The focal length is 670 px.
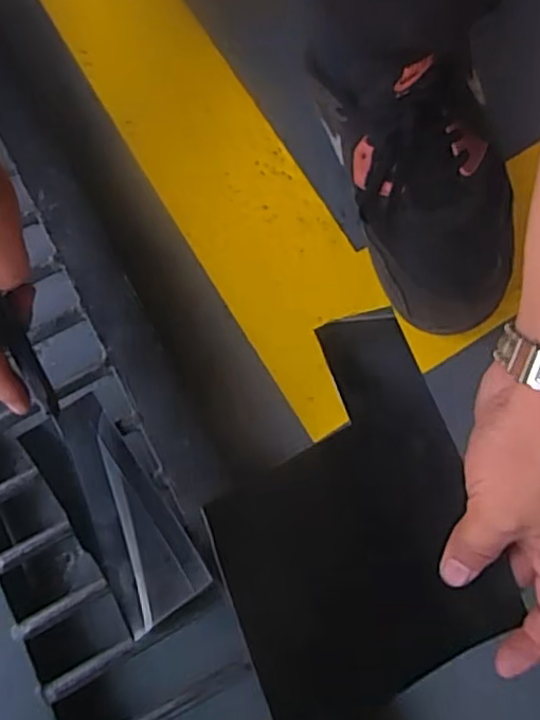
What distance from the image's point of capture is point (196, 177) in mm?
526

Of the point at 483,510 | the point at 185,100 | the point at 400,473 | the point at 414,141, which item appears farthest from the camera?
the point at 185,100

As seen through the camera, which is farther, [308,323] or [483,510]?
[308,323]

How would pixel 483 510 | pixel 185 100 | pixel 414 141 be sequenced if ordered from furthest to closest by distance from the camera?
pixel 185 100 → pixel 414 141 → pixel 483 510

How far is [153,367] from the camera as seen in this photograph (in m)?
0.455

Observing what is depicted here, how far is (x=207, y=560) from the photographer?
0.420 meters

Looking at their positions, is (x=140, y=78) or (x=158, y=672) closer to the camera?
(x=158, y=672)

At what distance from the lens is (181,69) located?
21.50 inches

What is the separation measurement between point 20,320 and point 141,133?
227 mm

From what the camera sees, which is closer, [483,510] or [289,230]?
[483,510]

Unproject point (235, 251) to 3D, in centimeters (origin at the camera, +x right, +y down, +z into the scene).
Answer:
(-2.6, -8.3, 50.9)

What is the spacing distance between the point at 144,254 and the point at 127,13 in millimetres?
228

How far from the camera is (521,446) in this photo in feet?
0.980

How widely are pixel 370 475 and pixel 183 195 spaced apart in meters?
0.280

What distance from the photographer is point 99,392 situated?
1.478ft

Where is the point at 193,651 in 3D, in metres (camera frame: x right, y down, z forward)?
(-0.050, 0.189, 0.446)

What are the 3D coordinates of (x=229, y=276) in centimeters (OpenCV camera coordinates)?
(-3.1, -6.3, 50.6)

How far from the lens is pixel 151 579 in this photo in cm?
42.2

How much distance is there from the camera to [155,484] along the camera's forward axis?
1.440 ft

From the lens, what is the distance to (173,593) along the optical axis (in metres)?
0.418

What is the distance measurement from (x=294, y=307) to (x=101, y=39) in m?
0.280

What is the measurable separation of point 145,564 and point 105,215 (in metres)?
0.242

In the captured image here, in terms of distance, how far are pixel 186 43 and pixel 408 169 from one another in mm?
241
